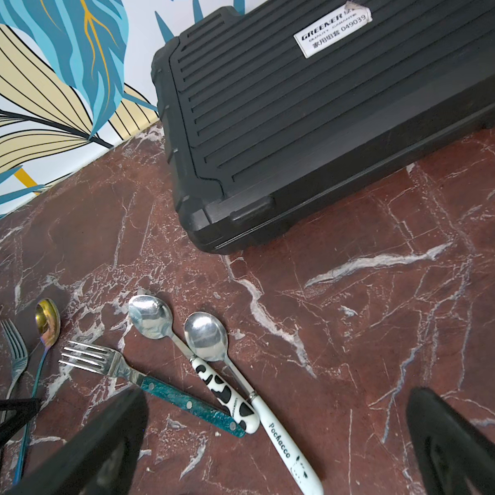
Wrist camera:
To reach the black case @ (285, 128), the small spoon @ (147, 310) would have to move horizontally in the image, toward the right.
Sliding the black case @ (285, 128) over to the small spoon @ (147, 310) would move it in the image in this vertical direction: down.
